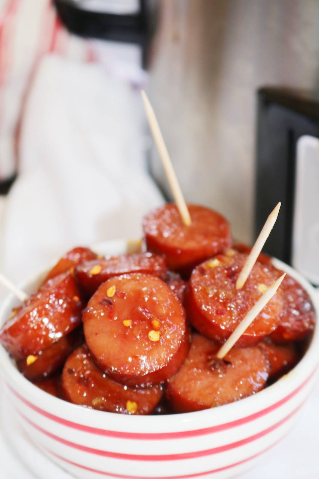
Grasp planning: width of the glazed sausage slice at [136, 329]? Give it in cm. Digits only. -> 3.2
